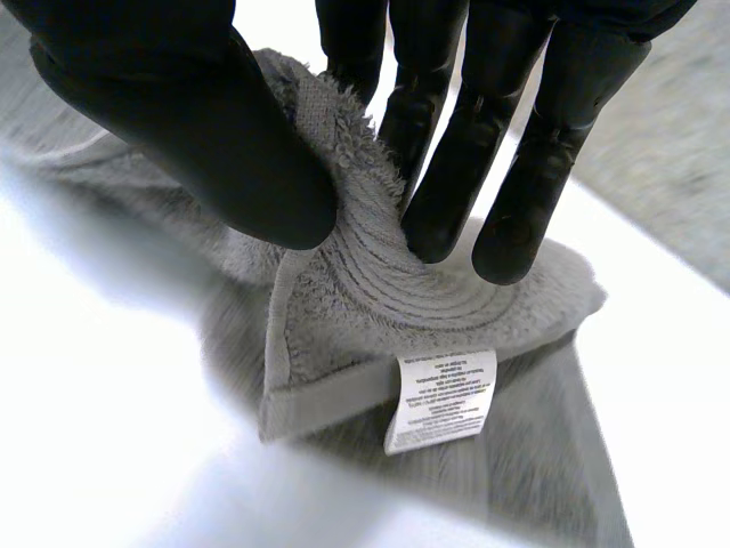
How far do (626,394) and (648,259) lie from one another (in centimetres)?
19.8

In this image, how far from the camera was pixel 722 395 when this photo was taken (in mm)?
379

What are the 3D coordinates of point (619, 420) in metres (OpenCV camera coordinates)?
(0.198, 0.115, 0.341)

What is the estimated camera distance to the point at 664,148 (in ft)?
1.630

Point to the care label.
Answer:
[444,400]

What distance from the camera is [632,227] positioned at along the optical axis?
1.714ft

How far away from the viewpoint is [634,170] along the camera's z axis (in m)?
0.522

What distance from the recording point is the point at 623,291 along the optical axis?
1.415 feet

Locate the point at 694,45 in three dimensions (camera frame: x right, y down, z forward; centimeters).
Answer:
(34.3, -23.2, 45.8)

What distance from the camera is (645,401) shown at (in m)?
0.356

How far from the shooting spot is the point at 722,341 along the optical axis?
42.5 cm

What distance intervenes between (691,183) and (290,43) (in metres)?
0.490

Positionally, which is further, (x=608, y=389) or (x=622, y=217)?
(x=622, y=217)

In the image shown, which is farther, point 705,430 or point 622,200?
point 622,200

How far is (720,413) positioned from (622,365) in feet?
0.282

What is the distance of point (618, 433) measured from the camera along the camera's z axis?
334 millimetres

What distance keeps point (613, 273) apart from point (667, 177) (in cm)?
15.5
